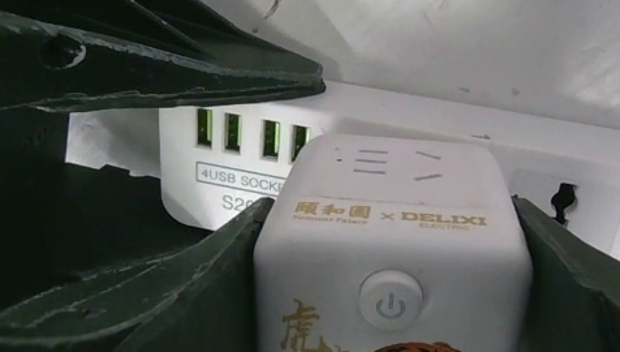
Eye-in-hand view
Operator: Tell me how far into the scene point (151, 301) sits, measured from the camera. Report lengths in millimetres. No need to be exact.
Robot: 85
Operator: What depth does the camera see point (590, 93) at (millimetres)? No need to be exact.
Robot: 153
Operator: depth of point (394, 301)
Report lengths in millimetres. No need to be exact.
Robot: 97
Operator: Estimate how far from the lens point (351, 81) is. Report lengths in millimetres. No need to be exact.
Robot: 172
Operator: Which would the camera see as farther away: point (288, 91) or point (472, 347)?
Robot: point (288, 91)
